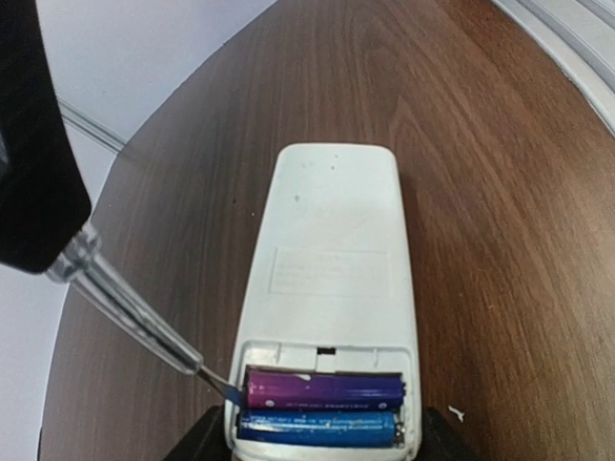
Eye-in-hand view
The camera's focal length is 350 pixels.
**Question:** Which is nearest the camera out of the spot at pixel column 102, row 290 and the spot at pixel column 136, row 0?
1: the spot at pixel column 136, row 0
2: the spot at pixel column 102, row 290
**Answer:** 2

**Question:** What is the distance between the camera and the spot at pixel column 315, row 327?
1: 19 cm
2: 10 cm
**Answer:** 2

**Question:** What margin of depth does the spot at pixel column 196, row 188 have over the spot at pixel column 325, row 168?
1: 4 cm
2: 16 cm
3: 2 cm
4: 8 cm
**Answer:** 2

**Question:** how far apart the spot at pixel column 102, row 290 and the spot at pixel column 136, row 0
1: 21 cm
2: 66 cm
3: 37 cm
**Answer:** 2

